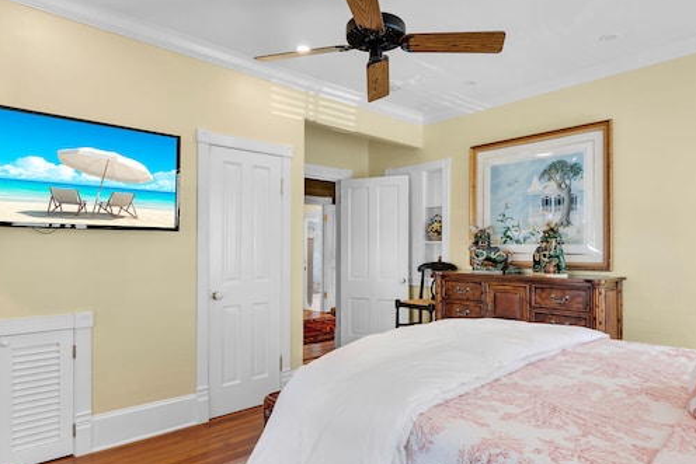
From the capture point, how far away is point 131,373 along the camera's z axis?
3074mm

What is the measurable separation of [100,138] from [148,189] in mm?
409

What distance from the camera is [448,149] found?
4.80 metres

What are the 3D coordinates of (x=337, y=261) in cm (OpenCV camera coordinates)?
(-12, 36, 567)

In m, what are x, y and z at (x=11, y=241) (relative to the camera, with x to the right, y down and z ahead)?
(-1.86, 0.06, 2.67)

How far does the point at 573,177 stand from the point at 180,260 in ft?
10.3

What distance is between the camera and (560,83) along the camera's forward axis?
3.86 metres

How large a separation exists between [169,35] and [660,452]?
344 cm

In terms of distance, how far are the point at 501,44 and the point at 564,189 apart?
1.88m

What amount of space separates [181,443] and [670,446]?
280cm

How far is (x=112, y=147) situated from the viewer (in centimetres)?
299

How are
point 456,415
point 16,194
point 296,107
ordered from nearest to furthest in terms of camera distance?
point 456,415 < point 16,194 < point 296,107

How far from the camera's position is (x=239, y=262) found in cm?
363

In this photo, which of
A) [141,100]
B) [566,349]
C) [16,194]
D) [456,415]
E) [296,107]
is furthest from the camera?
[296,107]

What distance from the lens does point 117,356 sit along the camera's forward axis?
3.02m

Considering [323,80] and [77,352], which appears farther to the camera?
[323,80]

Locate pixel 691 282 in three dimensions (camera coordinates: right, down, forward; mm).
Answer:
(2368, 349, 3087)

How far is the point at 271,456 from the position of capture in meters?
1.62

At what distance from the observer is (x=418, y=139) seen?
505 cm

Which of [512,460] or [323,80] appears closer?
[512,460]

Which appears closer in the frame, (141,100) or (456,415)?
(456,415)

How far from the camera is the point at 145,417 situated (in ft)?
10.2

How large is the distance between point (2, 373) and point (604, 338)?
3279mm
